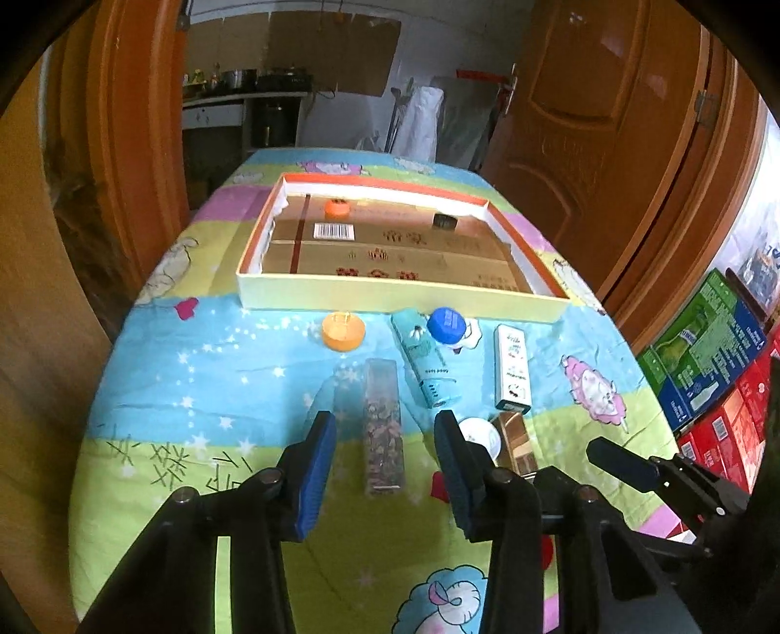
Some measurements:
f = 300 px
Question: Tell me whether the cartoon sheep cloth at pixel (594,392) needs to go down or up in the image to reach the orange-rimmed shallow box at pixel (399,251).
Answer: up

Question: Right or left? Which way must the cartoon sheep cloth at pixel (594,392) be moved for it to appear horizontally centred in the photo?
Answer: left

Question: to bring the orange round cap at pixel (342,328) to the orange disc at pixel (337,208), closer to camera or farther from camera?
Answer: farther

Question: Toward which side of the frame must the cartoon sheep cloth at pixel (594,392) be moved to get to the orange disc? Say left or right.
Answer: left

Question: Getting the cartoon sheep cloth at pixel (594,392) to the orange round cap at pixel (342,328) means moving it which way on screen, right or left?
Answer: left

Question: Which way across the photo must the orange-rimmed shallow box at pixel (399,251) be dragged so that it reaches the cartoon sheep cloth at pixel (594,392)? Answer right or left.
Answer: right

